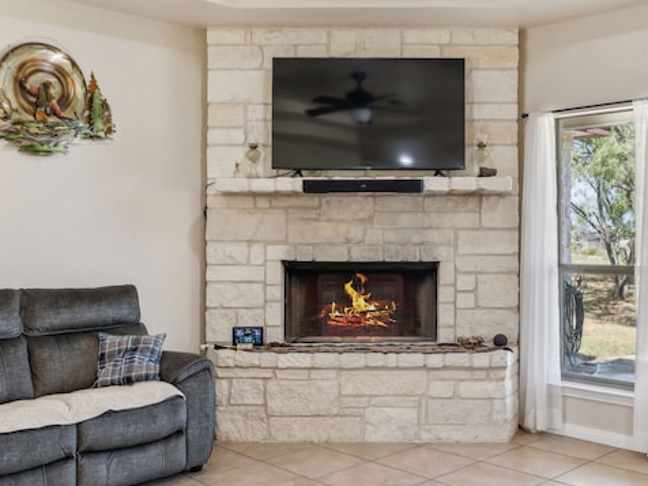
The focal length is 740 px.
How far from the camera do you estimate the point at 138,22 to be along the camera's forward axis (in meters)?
4.91

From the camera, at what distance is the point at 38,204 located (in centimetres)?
450

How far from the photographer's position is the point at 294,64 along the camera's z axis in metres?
4.89

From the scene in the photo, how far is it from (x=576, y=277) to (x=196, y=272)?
260 centimetres

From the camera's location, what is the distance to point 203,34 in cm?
516

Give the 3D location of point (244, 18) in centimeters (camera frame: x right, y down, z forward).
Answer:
(-52, -147, 484)

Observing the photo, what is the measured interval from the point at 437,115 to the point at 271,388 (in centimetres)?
209

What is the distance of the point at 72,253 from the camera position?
4.63 metres

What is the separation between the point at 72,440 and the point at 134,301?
3.72ft

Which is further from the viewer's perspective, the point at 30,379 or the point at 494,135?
the point at 494,135

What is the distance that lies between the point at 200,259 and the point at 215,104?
1.07m

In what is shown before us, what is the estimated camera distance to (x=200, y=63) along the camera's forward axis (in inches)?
204

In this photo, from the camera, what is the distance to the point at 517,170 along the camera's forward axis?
4.98 m

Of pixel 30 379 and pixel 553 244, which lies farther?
pixel 553 244

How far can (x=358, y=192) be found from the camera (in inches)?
183

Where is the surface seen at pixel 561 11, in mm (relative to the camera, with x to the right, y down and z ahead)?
(1512, -1474, 4598)

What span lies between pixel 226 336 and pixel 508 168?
87.6 inches

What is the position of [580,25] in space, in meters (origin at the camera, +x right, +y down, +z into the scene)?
(1.68, -1.43, 4.74)

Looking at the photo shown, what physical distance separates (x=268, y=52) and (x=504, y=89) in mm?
1619

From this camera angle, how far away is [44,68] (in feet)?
14.7
